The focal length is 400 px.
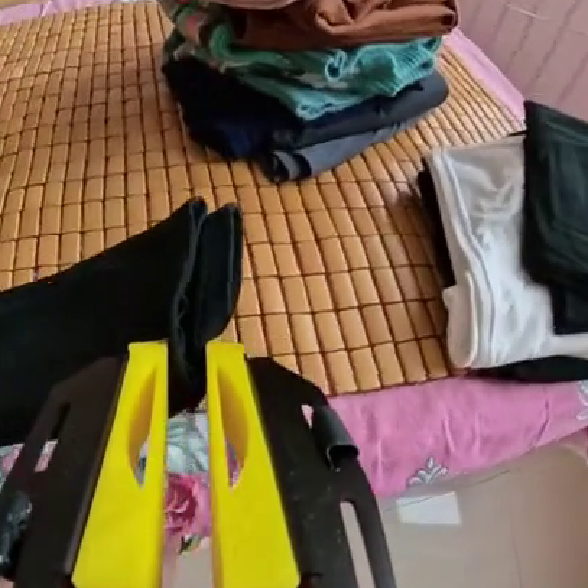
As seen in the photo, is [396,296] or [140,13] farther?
[140,13]

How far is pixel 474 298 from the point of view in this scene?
43.3 cm

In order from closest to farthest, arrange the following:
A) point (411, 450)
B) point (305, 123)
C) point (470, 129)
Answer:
point (411, 450)
point (305, 123)
point (470, 129)

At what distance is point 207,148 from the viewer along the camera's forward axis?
561 millimetres

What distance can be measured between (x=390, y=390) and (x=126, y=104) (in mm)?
581

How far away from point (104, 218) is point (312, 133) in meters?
0.304

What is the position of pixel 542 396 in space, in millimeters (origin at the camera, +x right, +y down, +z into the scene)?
(333, 121, 483)

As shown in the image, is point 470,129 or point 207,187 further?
point 470,129

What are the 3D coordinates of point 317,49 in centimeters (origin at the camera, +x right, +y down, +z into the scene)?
(4.4, -31.0, 47.9)

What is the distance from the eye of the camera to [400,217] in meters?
0.562

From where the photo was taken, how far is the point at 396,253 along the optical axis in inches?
20.71

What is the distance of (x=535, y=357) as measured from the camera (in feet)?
1.482

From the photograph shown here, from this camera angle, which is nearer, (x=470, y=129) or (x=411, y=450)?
(x=411, y=450)

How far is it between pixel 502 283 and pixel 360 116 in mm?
311

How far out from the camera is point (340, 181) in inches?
22.61

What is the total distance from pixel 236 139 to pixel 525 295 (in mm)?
407

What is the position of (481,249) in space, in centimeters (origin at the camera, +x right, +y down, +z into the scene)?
(22.1, -5.4, 46.1)

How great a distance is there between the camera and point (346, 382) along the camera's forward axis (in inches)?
16.90

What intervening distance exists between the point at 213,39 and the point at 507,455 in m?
0.648

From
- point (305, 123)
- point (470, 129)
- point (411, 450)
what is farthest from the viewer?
point (470, 129)

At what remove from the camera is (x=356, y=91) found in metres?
0.573

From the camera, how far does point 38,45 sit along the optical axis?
67.7cm

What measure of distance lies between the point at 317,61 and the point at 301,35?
1.75 inches
